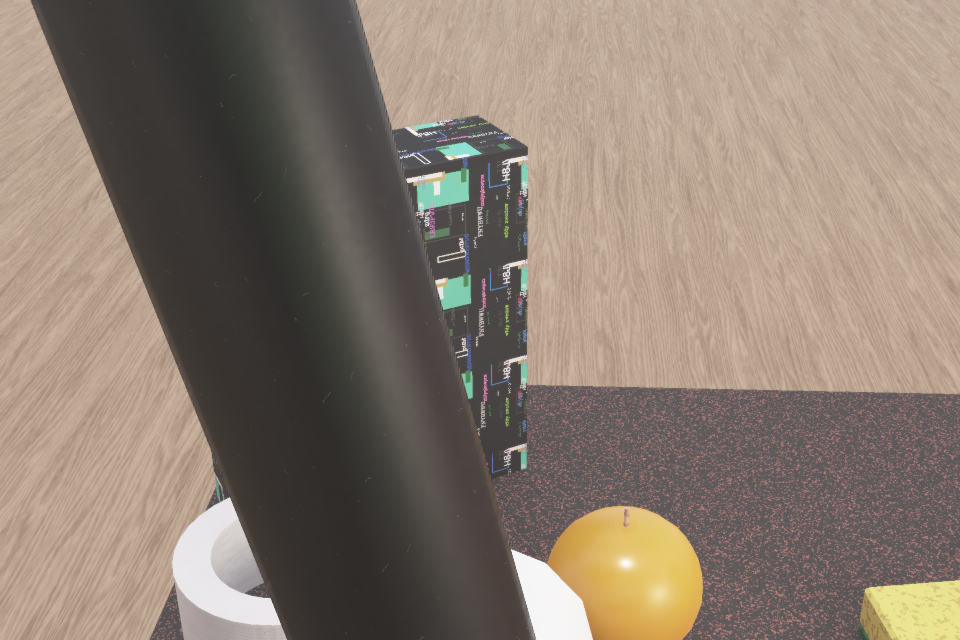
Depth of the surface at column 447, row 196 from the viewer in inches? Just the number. 25.6
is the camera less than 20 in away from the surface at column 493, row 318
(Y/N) N.
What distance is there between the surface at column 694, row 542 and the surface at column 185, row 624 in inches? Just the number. 11.0
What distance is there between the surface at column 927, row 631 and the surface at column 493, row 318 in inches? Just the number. 10.8
